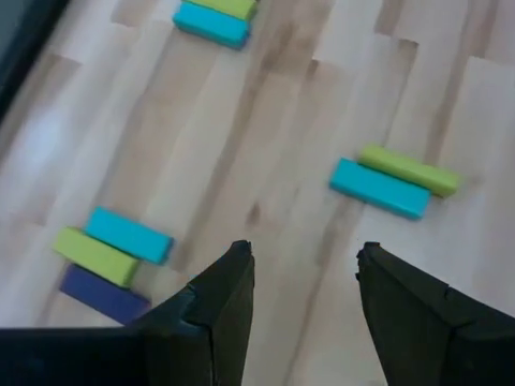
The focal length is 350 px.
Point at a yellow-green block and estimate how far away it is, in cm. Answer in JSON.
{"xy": [87, 252], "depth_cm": 29.1}
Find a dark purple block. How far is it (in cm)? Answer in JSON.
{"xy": [118, 303], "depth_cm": 27.8}
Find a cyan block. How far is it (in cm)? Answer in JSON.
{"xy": [200, 20], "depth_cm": 33.1}
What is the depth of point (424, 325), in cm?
6.6
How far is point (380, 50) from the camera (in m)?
0.316
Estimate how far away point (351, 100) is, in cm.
30.9
